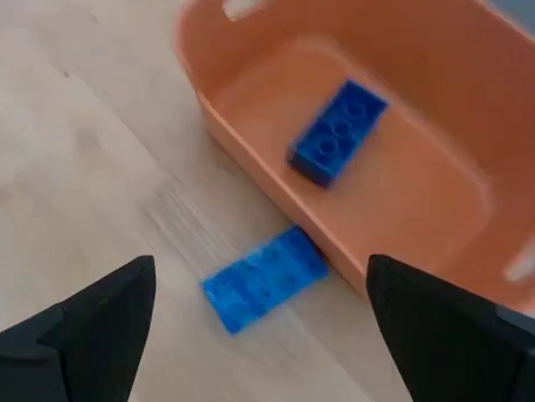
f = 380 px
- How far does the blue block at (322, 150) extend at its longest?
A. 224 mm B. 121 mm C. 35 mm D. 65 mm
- D
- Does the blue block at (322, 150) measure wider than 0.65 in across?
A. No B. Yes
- B
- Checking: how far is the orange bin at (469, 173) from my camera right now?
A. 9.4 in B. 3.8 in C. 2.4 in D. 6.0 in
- A
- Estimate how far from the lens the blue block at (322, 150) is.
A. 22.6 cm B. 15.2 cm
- A
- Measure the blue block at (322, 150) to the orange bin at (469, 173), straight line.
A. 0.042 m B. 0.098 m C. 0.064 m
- B
